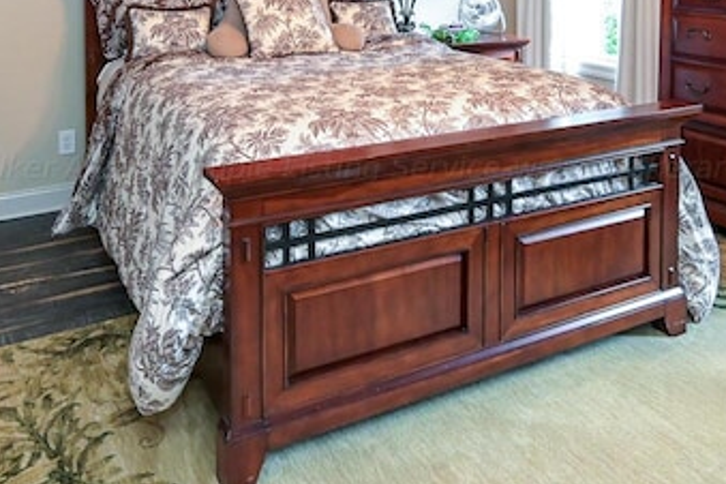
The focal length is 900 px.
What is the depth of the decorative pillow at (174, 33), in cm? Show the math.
Edge pixels: (127, 28), (211, 28)
True size ~ 38.4 cm
Apparent size = 211 - 127 = 84 px
Distance from the camera = focal length * true size / apparent size = 900 * 38.4 / 84 = 411.4 cm
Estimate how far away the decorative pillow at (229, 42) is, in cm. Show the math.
Edge pixels: (205, 45), (248, 45)
True size ~ 19.1 cm
Apparent size = 248 - 205 = 43 px
Distance from the camera = focal length * true size / apparent size = 900 * 19.1 / 43 = 399.8 cm
